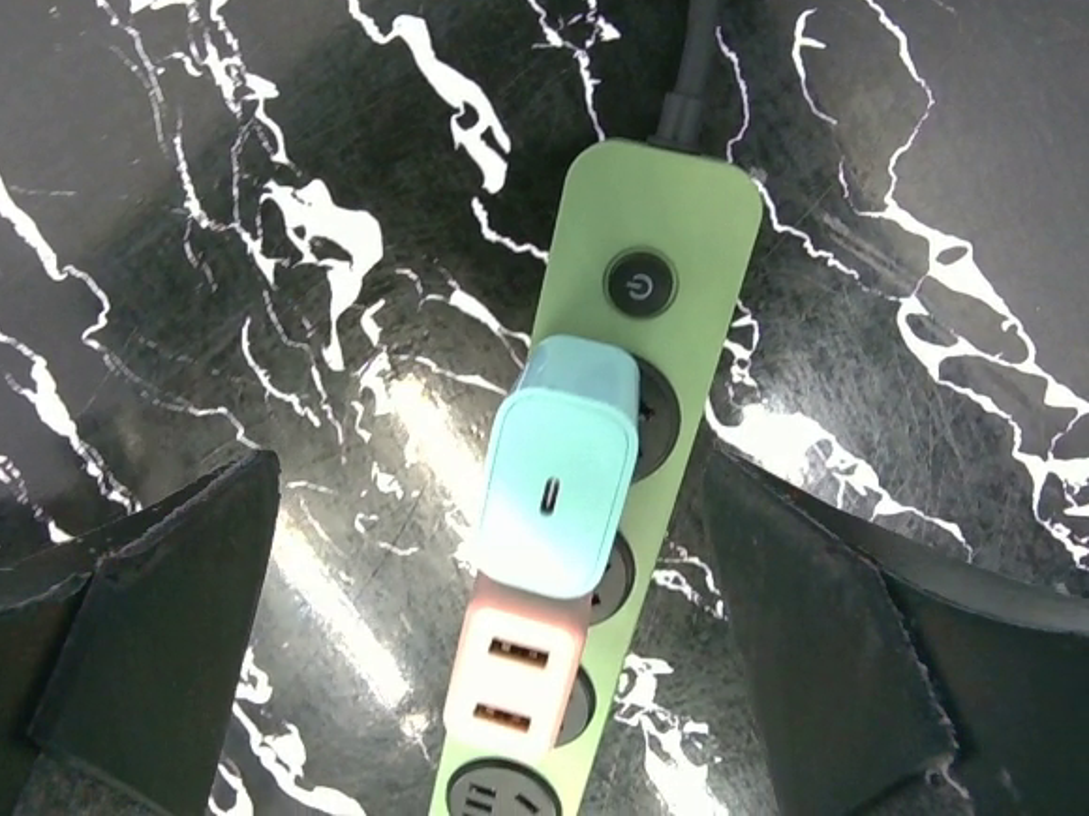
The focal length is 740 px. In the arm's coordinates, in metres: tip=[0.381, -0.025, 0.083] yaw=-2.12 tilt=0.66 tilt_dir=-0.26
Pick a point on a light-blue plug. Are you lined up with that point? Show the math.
Light-blue plug: at (554, 488)
Spot straight below the gripper: (486, 469)
Gap right in the picture ≈ 0.014 m
Gap up in the picture ≈ -0.002 m
Picture right, in the arm's axes = (cos(yaw), sin(yaw)) = (cos(-2.12), sin(-2.12)) = (-0.522, -0.853)
Picture up, in the arm's axes = (-sin(yaw), cos(yaw)) = (0.853, -0.522)
Move = gap right × picture right + gap up × picture up = 0.014 × (-0.522, -0.853) + (-0.002) × (0.853, -0.522) = (-0.009, -0.011) m
New position = tip + move = (0.381, -0.025) + (-0.009, -0.011) = (0.372, -0.036) m
Length of the move = √((-0.009)² + (-0.011)²) = 0.014 m
Lined up (within 0.02 m)? 0.014 < 0.02, so yes
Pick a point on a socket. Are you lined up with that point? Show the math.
Socket: at (658, 218)
Spot straight below the gripper: (486, 469)
Gap right in the picture ≈ 0.031 m
Gap up in the picture ≈ 0.048 m
Picture right, in the arm's axes = (cos(yaw), sin(yaw)) = (cos(-2.12), sin(-2.12)) = (-0.522, -0.853)
Picture up, in the arm's axes = (-sin(yaw), cos(yaw)) = (0.853, -0.522)
Move = gap right × picture right + gap up × picture up = 0.031 × (-0.522, -0.853) + 0.048 × (0.853, -0.522) = (0.025, -0.051) m
New position = tip + move = (0.381, -0.025) + (0.025, -0.051) = (0.406, -0.076) m
Length of the move = √(0.025² + (-0.051)²) = 0.057 m
Lined up (within 0.02 m)? 0.057 ≥ 0.02, so no
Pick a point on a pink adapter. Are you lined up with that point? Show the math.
Pink adapter: at (507, 685)
Spot straight below the gripper: (486, 469)
Gap right in the picture ≈ 0.005 m
Gap up in the picture ≈ -0.048 m
Picture right, in the arm's axes = (cos(yaw), sin(yaw)) = (cos(-2.12), sin(-2.12)) = (-0.522, -0.853)
Picture up, in the arm's axes = (-sin(yaw), cos(yaw)) = (0.853, -0.522)
Move = gap right × picture right + gap up × picture up = 0.005 × (-0.522, -0.853) + (-0.048) × (0.853, -0.522) = (-0.044, 0.021) m
New position = tip + move = (0.381, -0.025) + (-0.044, 0.021) = (0.337, -0.004) m
Length of the move = √((-0.044)² + 0.021²) = 0.049 m
Lined up (within 0.02 m)? 0.049 ≥ 0.02, so no
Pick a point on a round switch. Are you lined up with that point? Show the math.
Round switch: at (639, 282)
Spot straight below the gripper: (486, 469)
Gap right in the picture ≈ 0.028 m
Gap up in the picture ≈ 0.033 m
Picture right, in the arm's axes = (cos(yaw), sin(yaw)) = (cos(-2.12), sin(-2.12)) = (-0.522, -0.853)
Picture up, in the arm's axes = (-sin(yaw), cos(yaw)) = (0.853, -0.522)
Move = gap right × picture right + gap up × picture up = 0.028 × (-0.522, -0.853) + 0.033 × (0.853, -0.522) = (0.014, -0.041) m
New position = tip + move = (0.381, -0.025) + (0.014, -0.041) = (0.395, -0.066) m
Length of the move = √(0.014² + (-0.041)²) = 0.043 m
Lined up (within 0.02 m)? 0.043 ≥ 0.02, so no
